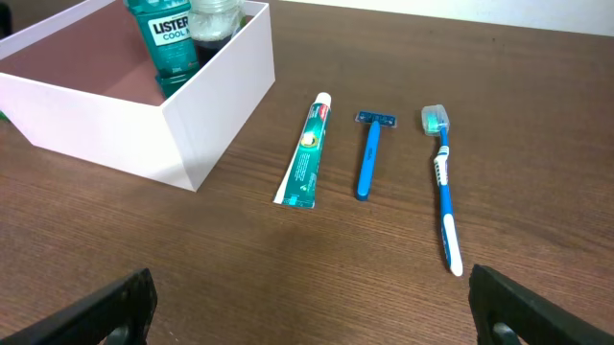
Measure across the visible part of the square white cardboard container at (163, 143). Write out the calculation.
Physical size ≈ 25.1 cm
Edges: (43, 147), (274, 81)
Apparent size = √((274 - 43)² + (147 - 81)²) = 240 px
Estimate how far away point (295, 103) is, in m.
0.37
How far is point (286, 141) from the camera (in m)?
0.32
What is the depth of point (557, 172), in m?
0.29
